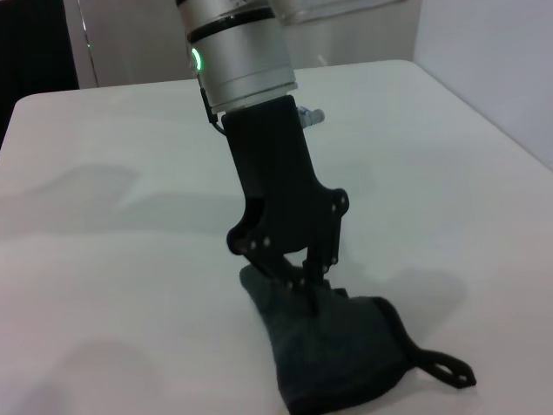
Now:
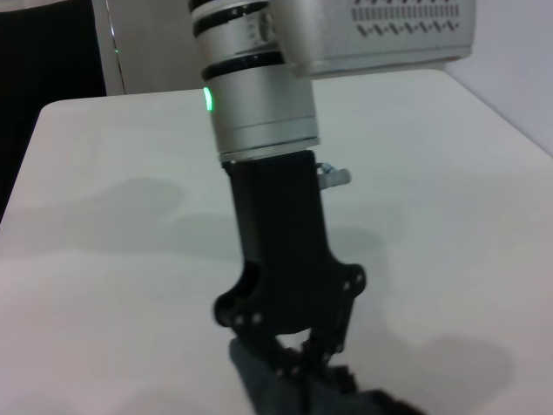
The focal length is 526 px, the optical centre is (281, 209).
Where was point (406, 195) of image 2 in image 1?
[375, 177]
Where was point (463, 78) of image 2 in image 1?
[430, 64]
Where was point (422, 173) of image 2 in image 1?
[391, 155]
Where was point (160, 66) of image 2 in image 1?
[134, 60]
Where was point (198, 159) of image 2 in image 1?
[173, 148]
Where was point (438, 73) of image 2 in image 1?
[406, 60]
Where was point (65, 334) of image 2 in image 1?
[48, 317]
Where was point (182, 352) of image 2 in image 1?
[162, 330]
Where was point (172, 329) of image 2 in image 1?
[153, 309]
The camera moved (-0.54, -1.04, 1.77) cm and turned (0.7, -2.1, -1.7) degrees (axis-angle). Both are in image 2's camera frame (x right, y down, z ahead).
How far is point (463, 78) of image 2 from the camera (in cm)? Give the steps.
Match in image 1: (430, 64)
Lens distortion: small
Without the rotation = (430, 64) rotated by (-0.7, 2.1, 1.7) degrees = (455, 74)
Shift in x = 455 − 463 = -8 px, too small to triangulate
Depth by eye ≈ 76.4 cm
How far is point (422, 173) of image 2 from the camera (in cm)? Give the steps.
Match in image 1: (391, 155)
Lens distortion: small
Without the rotation = (391, 155) rotated by (-0.7, 2.1, 1.7) degrees = (413, 165)
Shift in x = 413 − 422 = -9 px, too small to triangulate
Depth by eye ≈ 58.5 cm
